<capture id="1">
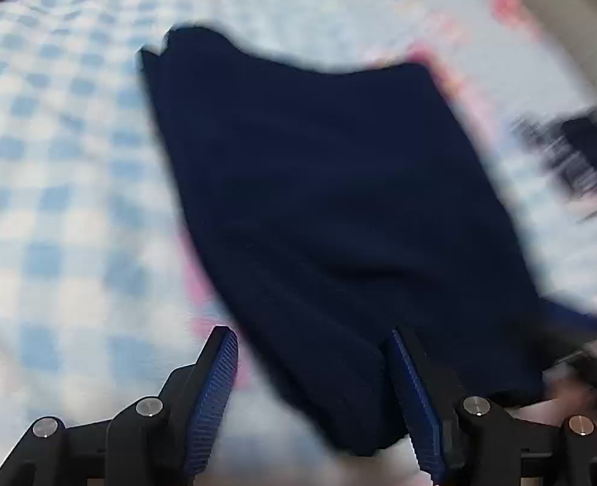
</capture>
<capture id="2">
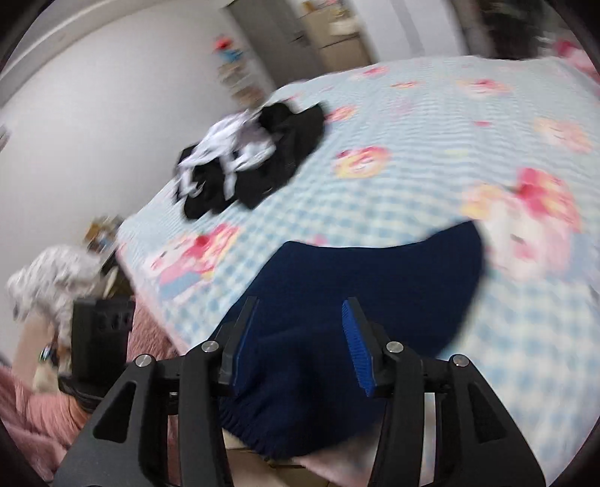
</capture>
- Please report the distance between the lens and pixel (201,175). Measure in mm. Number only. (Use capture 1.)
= 144
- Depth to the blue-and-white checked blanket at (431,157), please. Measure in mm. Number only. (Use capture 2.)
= 317
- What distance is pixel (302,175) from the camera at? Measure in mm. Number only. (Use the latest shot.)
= 442
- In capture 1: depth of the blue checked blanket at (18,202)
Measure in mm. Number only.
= 113
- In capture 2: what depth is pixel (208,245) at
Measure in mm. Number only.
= 413
